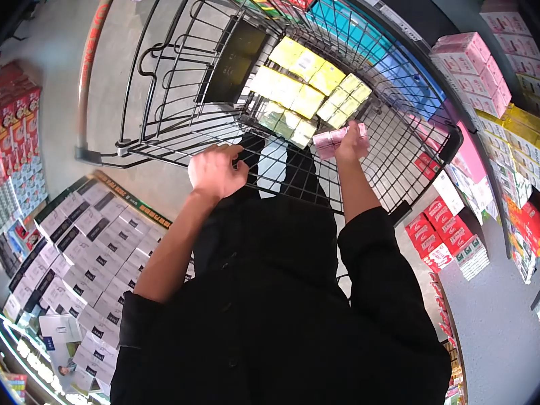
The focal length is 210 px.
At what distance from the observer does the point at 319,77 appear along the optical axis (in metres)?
0.457

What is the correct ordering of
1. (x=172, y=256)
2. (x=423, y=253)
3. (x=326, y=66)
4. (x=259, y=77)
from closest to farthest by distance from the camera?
(x=172, y=256) < (x=326, y=66) < (x=259, y=77) < (x=423, y=253)

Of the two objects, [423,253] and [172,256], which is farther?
[423,253]

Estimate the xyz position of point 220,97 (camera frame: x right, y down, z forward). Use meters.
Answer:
(-0.125, -0.264, 0.464)

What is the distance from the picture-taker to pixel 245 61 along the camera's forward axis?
1.404ft

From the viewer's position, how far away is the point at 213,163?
1.158 ft

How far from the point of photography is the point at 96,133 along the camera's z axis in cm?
97.5

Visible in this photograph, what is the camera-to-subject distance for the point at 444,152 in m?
0.340

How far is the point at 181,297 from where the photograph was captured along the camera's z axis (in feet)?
0.897

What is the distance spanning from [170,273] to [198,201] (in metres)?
0.130

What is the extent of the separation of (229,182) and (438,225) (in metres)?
1.271

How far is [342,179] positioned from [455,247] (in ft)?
3.250

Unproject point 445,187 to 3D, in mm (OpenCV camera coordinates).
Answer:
(904, -80, 788)

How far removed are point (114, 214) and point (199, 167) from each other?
1.294m

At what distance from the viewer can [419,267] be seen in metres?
1.328

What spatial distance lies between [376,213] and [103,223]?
5.145ft

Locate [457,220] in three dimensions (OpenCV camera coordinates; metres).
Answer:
(1.104, 0.101, 0.845)

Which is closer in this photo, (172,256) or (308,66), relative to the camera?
(172,256)

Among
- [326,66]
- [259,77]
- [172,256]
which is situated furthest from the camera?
[259,77]

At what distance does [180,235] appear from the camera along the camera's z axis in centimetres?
30.1

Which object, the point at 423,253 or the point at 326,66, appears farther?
the point at 423,253

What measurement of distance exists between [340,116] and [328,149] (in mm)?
98

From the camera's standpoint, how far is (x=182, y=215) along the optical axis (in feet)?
1.056
